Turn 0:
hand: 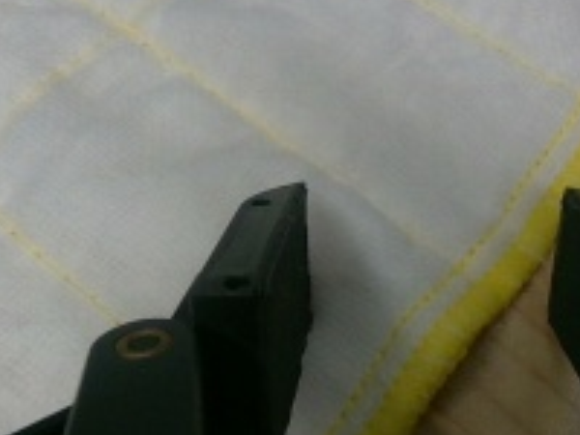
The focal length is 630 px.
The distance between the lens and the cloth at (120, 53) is 13.9 cm.
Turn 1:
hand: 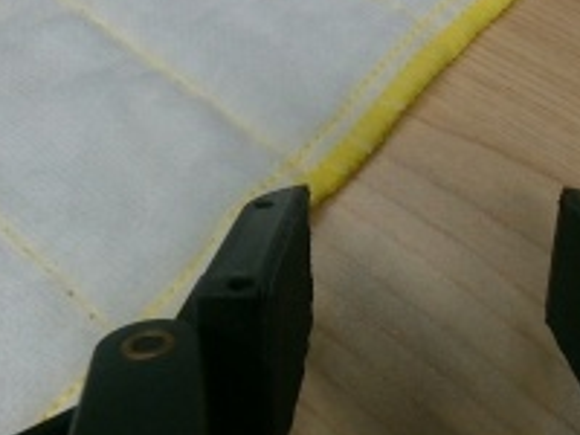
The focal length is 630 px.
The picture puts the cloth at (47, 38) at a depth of 15.4 cm.
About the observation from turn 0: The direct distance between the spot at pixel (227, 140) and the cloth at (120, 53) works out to 3.3 cm.
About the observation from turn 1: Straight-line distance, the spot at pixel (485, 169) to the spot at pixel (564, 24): 4.6 cm.
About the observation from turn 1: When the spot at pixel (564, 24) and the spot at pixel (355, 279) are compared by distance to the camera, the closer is the spot at pixel (355, 279).
